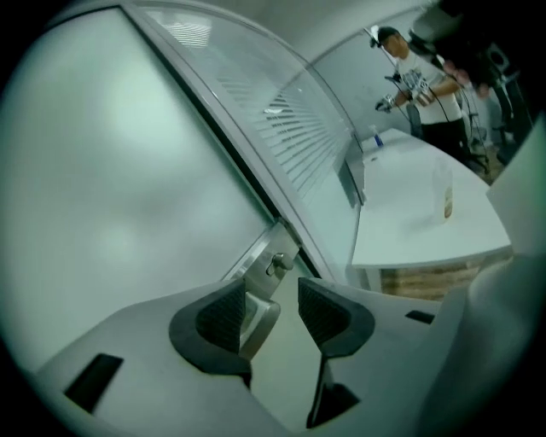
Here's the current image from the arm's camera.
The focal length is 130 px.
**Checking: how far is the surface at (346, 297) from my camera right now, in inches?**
2.6

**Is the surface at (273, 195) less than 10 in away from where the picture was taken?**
yes

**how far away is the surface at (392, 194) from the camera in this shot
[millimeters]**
456

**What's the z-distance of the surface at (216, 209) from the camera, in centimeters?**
13.6

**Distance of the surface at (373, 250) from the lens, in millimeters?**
343

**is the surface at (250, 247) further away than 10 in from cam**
no

